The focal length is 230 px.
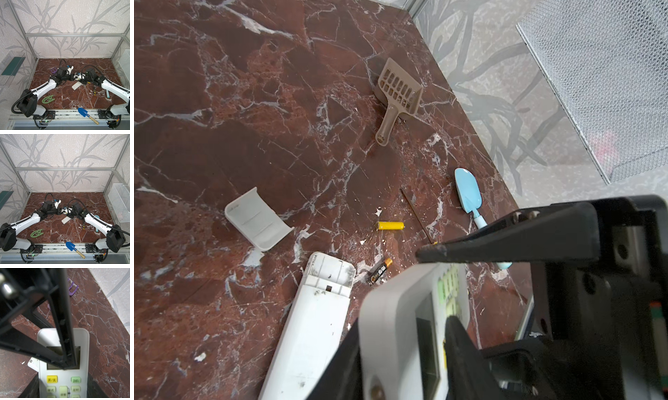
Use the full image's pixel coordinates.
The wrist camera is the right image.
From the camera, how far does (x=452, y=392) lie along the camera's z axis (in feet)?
0.26

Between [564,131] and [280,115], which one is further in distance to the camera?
[564,131]

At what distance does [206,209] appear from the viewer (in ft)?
0.74

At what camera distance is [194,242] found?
214 mm

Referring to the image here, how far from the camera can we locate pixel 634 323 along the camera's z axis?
0.285ft

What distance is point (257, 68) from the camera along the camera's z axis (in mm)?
306

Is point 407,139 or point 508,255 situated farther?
point 407,139

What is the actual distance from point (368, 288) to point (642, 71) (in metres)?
0.58

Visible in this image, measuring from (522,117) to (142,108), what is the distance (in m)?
0.67

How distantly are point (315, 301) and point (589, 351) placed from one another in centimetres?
21.8

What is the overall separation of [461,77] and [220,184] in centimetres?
61.8

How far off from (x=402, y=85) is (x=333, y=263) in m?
0.35

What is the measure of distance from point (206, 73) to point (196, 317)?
0.780ft

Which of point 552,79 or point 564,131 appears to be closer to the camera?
point 552,79

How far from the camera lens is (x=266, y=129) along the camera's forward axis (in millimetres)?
286

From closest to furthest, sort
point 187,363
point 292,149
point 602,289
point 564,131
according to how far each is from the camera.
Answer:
point 602,289, point 187,363, point 292,149, point 564,131

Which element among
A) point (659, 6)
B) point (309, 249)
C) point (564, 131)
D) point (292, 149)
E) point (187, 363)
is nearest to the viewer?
point (187, 363)

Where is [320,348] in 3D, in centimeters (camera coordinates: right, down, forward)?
(-7.5, 13.2, 22.8)

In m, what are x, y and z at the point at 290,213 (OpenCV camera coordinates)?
(-0.124, 0.014, 0.270)

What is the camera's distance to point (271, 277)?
0.784 feet

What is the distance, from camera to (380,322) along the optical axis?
71mm

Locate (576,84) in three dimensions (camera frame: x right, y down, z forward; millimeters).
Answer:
(359, -222, 466)

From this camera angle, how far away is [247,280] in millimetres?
227
